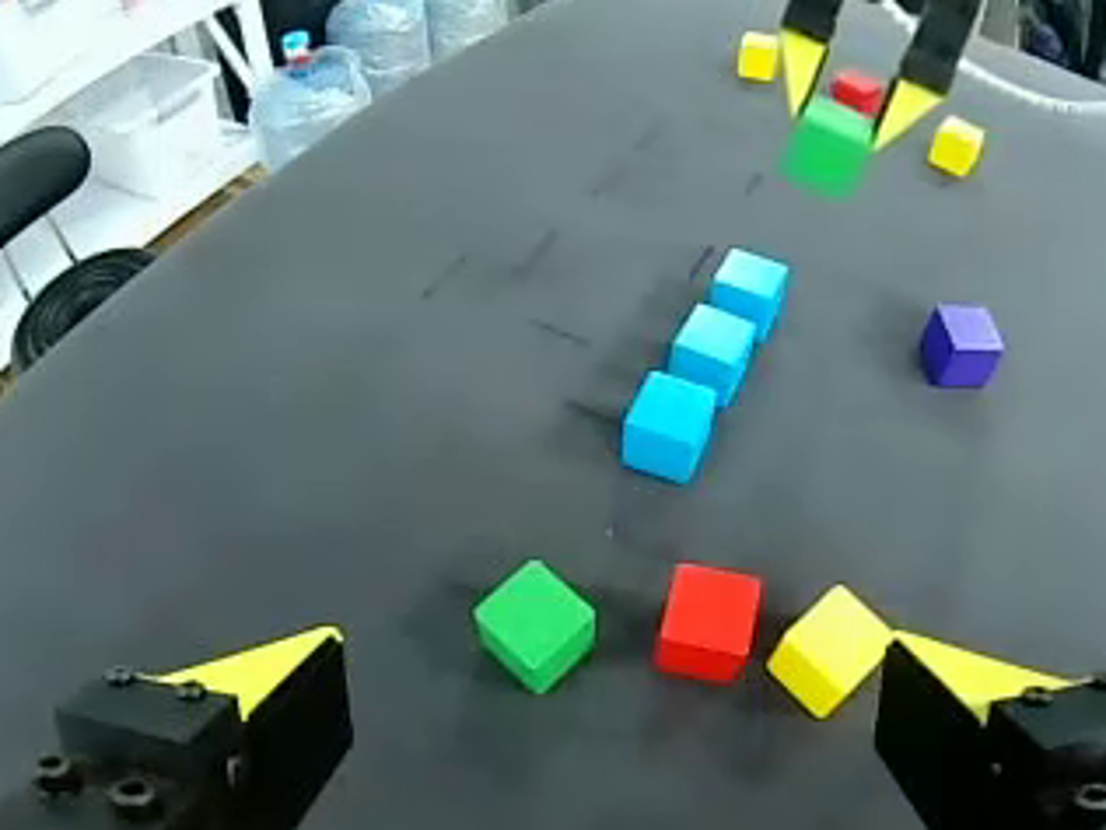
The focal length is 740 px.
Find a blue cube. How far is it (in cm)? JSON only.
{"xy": [666, 425], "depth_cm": 29.0}
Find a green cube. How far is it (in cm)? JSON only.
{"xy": [533, 621], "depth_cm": 23.3}
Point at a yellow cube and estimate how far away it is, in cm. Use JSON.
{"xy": [831, 653], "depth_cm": 22.5}
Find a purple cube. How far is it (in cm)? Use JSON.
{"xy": [964, 348], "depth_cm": 32.4}
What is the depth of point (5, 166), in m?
0.820
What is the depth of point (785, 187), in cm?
45.9
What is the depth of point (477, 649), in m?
0.254
